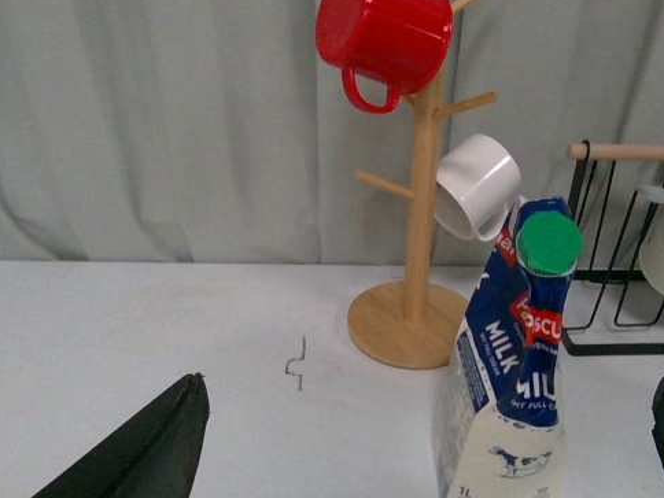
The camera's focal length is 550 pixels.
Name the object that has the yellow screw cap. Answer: No cap is yellow; the carton's is green.
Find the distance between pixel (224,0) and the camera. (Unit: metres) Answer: 0.463 meters
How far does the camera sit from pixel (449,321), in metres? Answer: 0.512 meters
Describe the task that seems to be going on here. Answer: The gripper seems to be handling mugs around a wooden stand, perhaps hanging them up or taking them off.
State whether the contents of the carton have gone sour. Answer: I can't tell from a photo whether the contents have gone sour.
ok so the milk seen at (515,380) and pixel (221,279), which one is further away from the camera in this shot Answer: pixel (221,279)
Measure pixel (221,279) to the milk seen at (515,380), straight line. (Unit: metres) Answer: 0.396 meters
